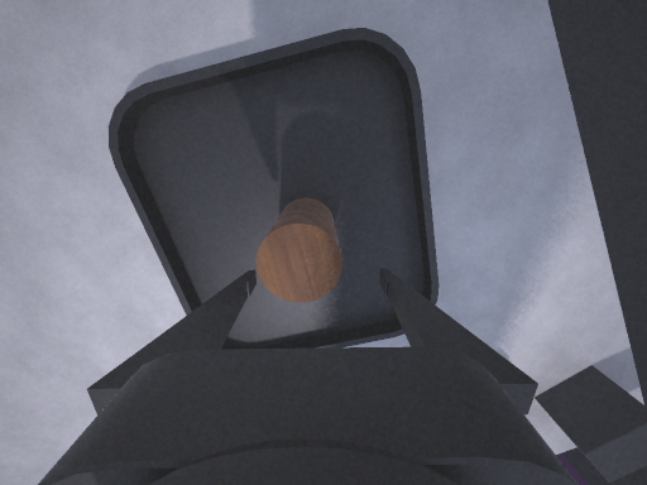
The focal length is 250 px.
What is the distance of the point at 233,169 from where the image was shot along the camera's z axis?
21.3 centimetres

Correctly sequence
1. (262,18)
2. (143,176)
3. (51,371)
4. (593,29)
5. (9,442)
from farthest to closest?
(593,29) → (9,442) → (51,371) → (143,176) → (262,18)

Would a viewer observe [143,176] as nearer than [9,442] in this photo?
Yes

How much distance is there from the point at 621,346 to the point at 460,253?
23.3 cm

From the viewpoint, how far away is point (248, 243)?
0.770 ft

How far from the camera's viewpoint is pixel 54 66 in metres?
0.190

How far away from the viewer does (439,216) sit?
0.764 feet

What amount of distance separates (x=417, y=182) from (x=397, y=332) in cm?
14.4

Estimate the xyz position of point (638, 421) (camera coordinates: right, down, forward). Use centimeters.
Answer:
(30.1, 17.0, 24.1)

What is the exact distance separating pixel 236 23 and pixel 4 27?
16.7 cm

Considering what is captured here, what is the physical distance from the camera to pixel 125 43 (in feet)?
0.611

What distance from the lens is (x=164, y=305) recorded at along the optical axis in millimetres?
258

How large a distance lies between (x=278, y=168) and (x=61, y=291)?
251 millimetres

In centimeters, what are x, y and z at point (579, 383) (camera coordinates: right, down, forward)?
(29.2, 16.1, 28.9)

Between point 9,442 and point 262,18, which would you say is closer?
point 262,18

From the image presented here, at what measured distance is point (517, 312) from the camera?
10.56 inches

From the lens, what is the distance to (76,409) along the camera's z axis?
302 millimetres
